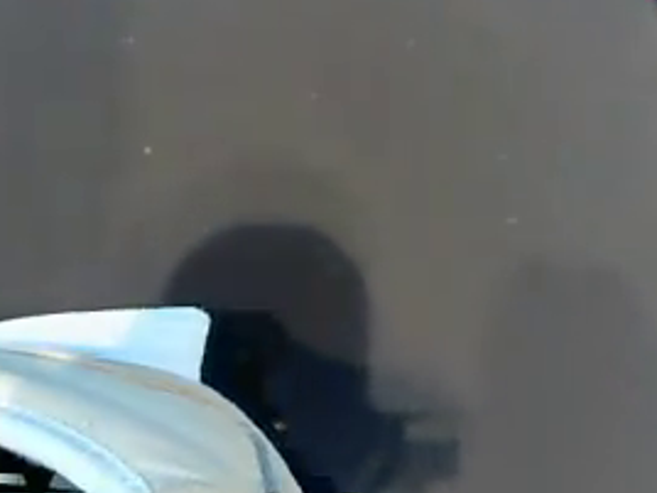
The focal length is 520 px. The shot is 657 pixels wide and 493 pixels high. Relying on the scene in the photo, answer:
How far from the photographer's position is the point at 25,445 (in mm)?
69

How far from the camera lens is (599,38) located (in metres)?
0.192

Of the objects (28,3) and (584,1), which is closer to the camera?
(28,3)

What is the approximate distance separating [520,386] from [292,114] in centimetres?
13.0

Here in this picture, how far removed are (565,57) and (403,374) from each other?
5.69 inches

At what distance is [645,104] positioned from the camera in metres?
0.193

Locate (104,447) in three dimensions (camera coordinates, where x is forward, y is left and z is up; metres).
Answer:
(0.070, 0.035, -0.030)

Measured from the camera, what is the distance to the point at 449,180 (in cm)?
18.1

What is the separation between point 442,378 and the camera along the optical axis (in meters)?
0.178

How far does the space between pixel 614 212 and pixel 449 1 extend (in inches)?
4.18

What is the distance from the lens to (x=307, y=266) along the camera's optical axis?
17.4cm

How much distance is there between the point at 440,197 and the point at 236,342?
86 mm

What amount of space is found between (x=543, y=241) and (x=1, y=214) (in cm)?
20.2

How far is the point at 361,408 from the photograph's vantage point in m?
0.175

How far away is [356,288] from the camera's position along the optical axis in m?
0.176

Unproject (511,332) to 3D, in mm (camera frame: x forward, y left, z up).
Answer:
(182, -68, -31)

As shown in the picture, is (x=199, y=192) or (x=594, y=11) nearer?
(x=199, y=192)

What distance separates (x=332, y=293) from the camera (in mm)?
175

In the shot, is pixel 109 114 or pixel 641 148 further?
pixel 641 148

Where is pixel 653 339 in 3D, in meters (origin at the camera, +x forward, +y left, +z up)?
(0.190, -0.141, -0.036)

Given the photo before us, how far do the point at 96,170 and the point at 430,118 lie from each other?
119mm
